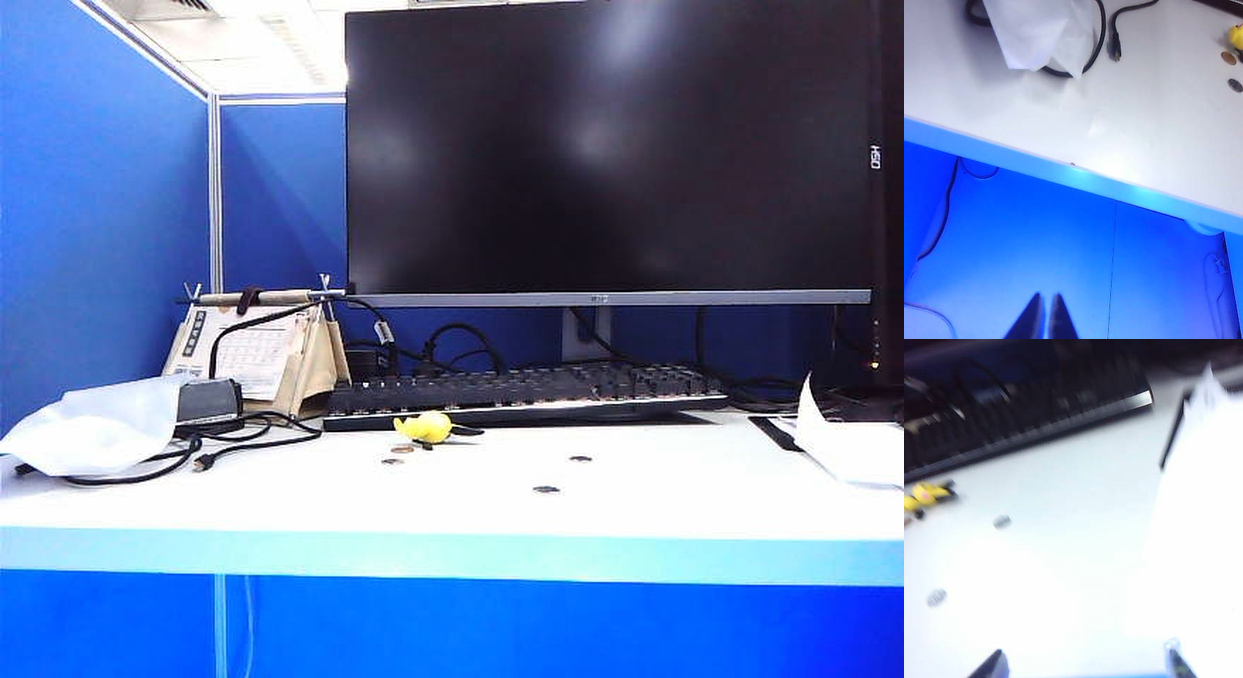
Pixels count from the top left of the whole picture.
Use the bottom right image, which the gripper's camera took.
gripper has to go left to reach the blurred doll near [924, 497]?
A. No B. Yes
B.
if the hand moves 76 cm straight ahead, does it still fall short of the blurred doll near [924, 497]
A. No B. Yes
A.
